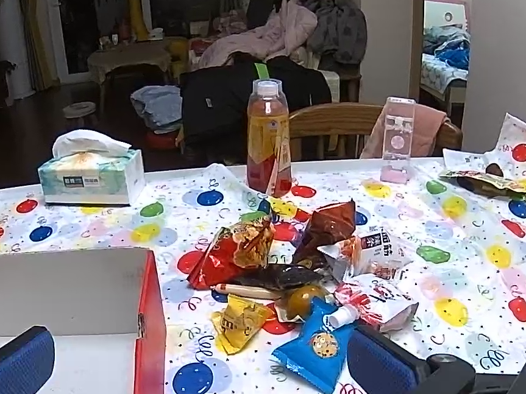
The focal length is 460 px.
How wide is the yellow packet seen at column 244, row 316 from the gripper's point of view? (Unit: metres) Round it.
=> roughly 0.04 metres
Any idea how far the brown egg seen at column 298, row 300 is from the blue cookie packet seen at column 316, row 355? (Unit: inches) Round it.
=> roughly 3 inches
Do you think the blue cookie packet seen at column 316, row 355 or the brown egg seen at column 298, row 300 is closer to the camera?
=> the blue cookie packet
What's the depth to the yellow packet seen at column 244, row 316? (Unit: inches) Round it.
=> roughly 17 inches
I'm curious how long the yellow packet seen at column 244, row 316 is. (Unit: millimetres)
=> roughly 57 millimetres
